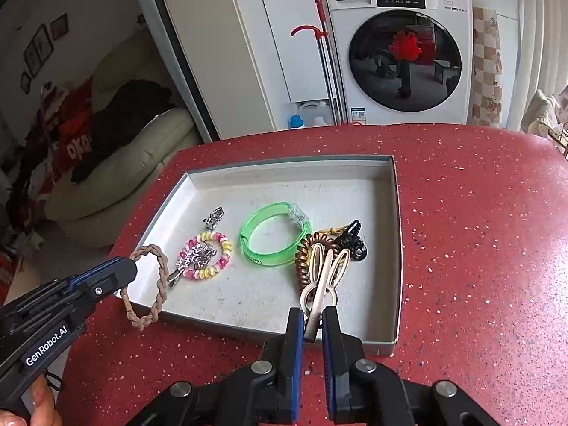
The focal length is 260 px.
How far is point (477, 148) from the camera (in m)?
0.309
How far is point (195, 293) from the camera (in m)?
0.251
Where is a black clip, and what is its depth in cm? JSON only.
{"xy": [349, 240], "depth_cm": 23.0}
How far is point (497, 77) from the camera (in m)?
0.776
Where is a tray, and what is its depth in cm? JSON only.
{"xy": [247, 302], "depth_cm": 23.3}
